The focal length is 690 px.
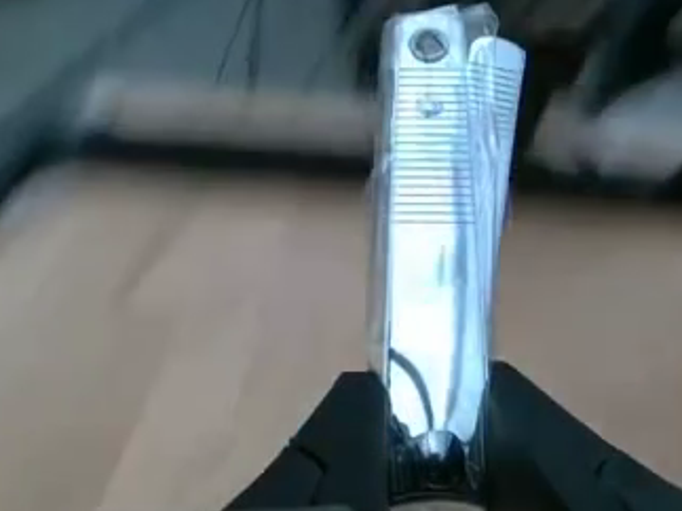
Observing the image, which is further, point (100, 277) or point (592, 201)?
point (592, 201)

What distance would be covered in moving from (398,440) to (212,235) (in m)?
0.38

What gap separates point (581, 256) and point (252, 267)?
0.22m

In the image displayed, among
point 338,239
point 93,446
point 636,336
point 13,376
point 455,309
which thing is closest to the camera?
point 455,309

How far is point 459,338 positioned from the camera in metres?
0.10

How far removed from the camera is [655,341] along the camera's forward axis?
384 millimetres

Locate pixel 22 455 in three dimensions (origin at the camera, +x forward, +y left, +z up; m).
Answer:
(0.310, 0.143, -0.090)

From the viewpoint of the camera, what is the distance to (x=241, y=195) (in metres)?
0.50

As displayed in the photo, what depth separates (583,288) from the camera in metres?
0.42

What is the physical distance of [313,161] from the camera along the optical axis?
53.5 centimetres

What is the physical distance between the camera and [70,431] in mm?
322

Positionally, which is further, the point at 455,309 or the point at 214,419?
the point at 214,419

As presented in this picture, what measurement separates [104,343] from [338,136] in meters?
0.27

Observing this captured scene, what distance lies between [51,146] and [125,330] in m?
0.23

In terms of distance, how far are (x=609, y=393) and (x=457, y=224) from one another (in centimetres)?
28.3

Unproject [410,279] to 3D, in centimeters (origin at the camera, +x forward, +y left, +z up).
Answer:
(10.3, -1.1, -0.4)

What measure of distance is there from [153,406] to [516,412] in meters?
0.28

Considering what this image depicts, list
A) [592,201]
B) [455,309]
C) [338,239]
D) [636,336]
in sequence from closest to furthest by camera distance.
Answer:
[455,309] < [636,336] < [338,239] < [592,201]

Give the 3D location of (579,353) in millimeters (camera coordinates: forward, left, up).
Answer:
(375, -133, -55)

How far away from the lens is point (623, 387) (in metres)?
0.35

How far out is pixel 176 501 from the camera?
0.958 ft

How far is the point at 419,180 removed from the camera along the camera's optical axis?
10.8cm

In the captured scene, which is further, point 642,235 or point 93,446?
point 642,235
